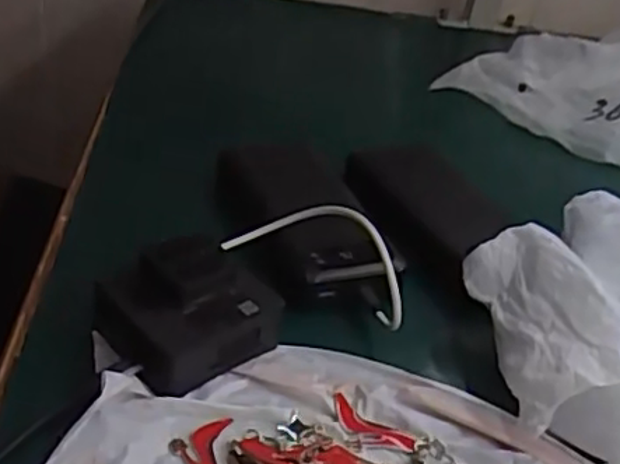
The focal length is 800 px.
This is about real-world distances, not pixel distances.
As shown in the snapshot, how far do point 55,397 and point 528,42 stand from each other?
1.863 ft

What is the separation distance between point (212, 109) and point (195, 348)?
711 mm

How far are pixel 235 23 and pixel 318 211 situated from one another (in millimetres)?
551

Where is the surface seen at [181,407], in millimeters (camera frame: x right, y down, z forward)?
(-63, 86, 389)

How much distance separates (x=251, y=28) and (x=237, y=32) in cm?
2.1

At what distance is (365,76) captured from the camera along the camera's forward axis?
3.378ft

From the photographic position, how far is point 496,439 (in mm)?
400

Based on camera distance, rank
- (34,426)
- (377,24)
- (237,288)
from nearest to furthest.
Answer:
(34,426)
(237,288)
(377,24)

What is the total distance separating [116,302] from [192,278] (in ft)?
0.13

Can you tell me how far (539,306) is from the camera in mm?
430

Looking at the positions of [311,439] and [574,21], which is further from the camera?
[574,21]

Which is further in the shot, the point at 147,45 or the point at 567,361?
the point at 147,45

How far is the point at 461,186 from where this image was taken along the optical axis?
55.9 centimetres

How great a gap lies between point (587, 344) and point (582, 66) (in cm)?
42.2

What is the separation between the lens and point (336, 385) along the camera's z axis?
415 millimetres

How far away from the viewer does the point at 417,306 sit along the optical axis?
47.2cm

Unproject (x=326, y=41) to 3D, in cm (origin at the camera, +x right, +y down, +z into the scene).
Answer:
(1.9, -22.8, 96.7)

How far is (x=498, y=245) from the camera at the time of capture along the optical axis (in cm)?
46.2

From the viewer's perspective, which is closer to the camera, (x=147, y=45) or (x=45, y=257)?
(x=45, y=257)

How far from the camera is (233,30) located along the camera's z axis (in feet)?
3.13

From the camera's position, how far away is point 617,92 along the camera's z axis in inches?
27.57

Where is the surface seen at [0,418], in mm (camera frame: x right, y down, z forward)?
(-146, 89, 368)

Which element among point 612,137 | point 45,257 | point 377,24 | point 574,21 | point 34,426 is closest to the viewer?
point 34,426
